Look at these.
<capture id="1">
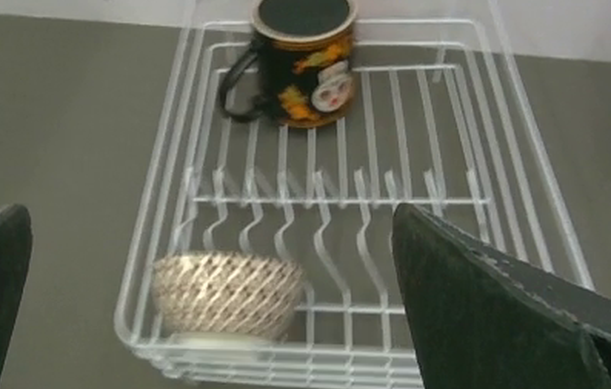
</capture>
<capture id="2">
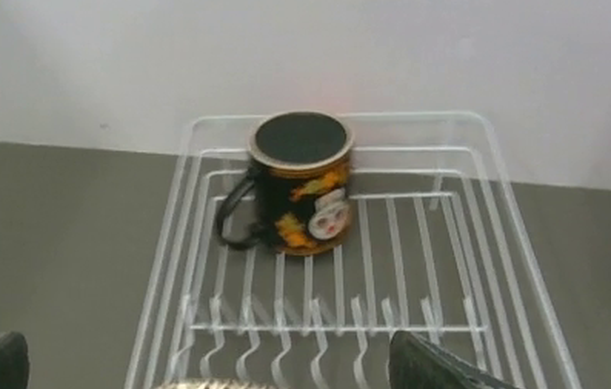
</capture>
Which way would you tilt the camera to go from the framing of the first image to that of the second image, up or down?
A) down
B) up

B)

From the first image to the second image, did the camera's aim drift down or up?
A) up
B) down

A)

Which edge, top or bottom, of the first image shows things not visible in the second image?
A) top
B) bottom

B)

